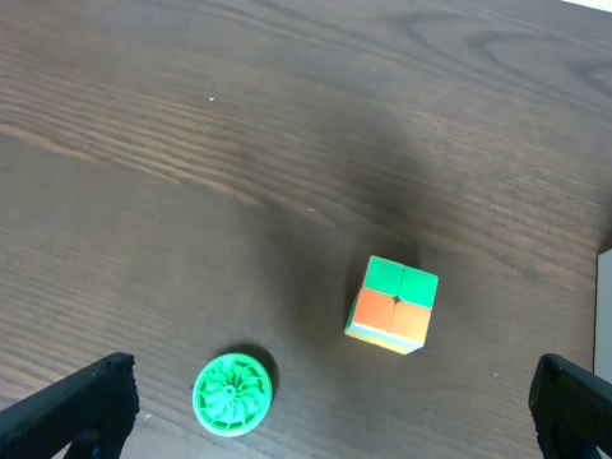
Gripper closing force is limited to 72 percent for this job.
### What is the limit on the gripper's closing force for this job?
The closing force is limited to 72 percent.

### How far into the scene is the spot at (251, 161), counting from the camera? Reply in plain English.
36.9cm or so.

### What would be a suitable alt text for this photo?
A small colourful puzzle cube and a round green object with curved fins sit on a dark wooden surface between two black gripper fingers.

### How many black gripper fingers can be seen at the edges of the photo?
Two black gripper fingers can be seen.

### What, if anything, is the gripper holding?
Nothing

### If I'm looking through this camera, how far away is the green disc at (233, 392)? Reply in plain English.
Depth: 27.5cm.

